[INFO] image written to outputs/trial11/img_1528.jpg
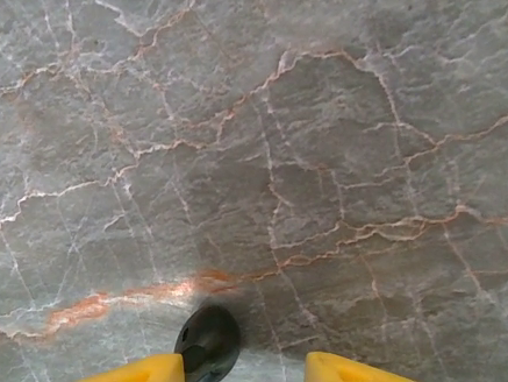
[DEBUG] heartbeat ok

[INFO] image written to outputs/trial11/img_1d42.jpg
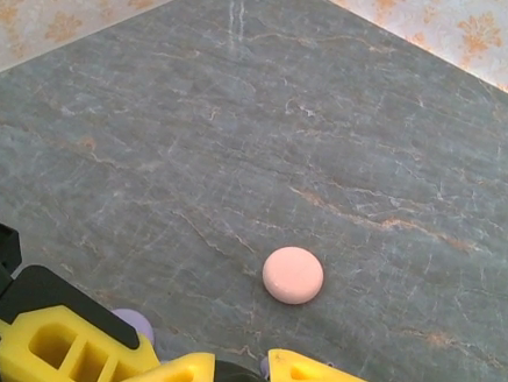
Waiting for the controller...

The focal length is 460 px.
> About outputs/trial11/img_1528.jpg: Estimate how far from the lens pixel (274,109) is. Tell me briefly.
91 mm.
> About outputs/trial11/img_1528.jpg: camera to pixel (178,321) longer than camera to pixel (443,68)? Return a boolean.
true
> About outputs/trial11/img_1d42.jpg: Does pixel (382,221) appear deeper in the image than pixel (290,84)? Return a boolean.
false
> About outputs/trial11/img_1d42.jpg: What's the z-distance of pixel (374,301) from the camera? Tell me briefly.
377 mm, roughly.
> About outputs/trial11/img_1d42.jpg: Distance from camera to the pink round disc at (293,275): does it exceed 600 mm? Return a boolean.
false
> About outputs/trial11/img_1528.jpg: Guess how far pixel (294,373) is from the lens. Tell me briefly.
103 mm.
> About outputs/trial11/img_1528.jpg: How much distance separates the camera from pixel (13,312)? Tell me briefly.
About 118 mm from the camera.
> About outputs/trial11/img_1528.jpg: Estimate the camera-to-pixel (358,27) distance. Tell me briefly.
Its depth is about 84 mm.
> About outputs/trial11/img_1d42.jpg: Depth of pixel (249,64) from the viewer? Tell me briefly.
I'd estimate 577 mm.
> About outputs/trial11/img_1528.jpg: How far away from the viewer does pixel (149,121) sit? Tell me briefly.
Roughly 97 mm.
